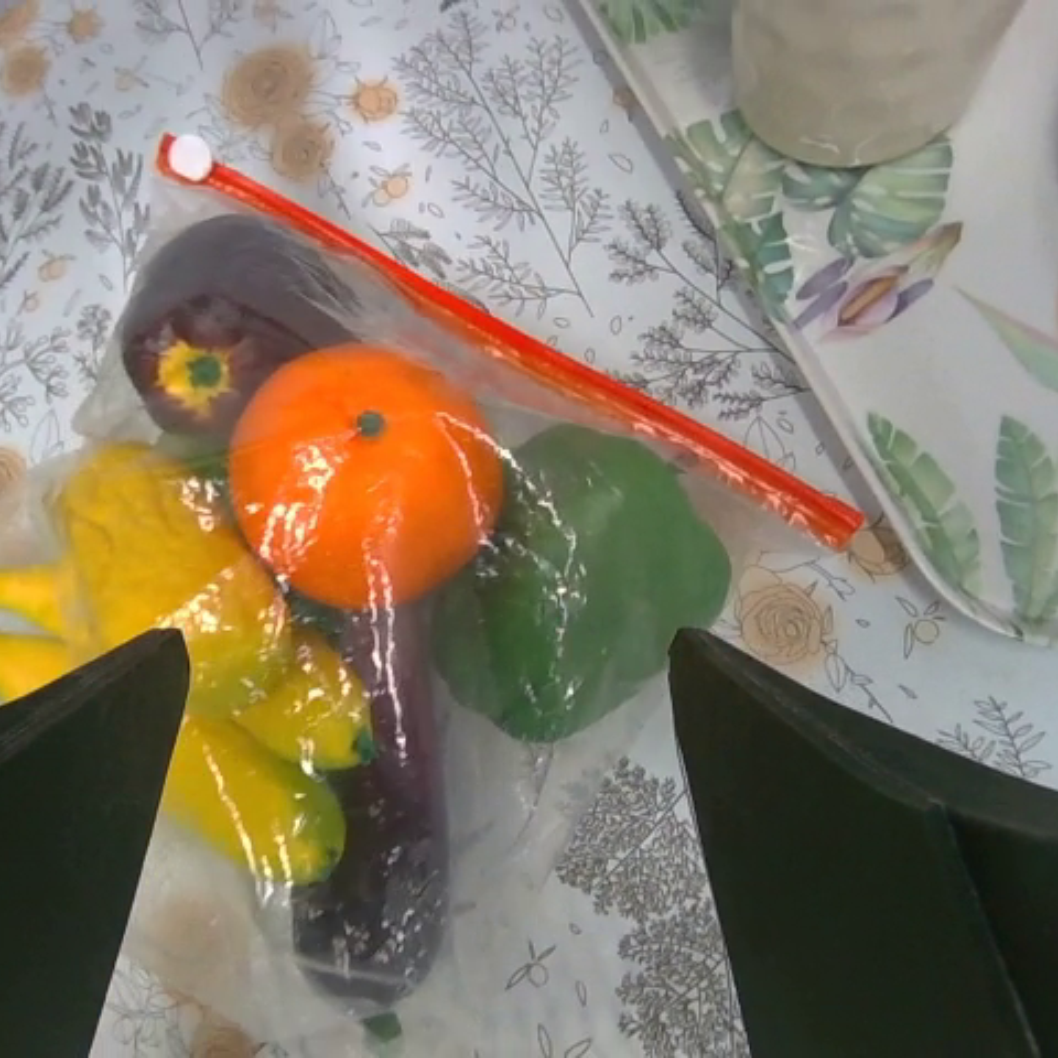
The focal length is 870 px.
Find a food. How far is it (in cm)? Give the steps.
Position in the image: (366, 461)
Edge pixels: (268, 381), (455, 568)
Span in the image = √((455 - 268)² + (568 - 381)²) = 264 px
Physical span ≈ 7.1 cm
Distance = focal length · physical span / span in the image = 870 · 7.1 / 264 = 23.4 cm
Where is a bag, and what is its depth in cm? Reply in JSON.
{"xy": [428, 545], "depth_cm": 22.5}
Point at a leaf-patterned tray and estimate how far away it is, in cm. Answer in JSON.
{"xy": [948, 287], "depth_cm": 29.2}
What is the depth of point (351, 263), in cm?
28.4
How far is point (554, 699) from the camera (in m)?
0.241
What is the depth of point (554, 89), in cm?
35.4
